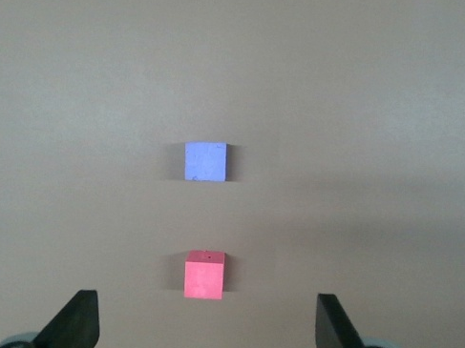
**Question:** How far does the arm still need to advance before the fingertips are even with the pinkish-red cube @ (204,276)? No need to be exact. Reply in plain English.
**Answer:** The approach-axis offset between the TCP and the pinkish-red cube @ (204,276) is 41 cm.

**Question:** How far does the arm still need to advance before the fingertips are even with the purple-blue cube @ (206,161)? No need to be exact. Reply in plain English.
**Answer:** The approach-axis offset between the TCP and the purple-blue cube @ (206,161) is 41 cm.

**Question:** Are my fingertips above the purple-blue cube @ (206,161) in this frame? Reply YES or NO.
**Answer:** NO.

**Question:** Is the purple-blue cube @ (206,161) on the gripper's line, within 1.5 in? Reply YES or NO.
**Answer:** NO

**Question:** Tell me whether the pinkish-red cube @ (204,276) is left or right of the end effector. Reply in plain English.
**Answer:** To bring the tool in line with the pinkish-red cube @ (204,276), nudge it left.

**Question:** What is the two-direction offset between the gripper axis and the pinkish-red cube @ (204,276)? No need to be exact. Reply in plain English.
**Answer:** To center the pinkish-red cube @ (204,276) on the tool axis, the gripper moves 3 cm left and 13 cm down.

